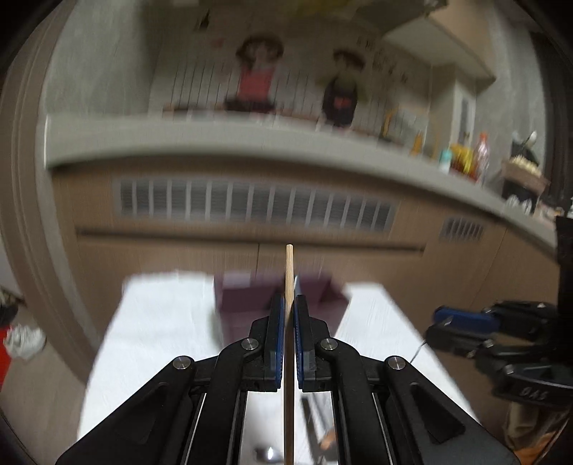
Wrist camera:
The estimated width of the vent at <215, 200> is seventy-one millimetres.
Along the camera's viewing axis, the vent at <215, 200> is three hundred eighty-one millimetres out.
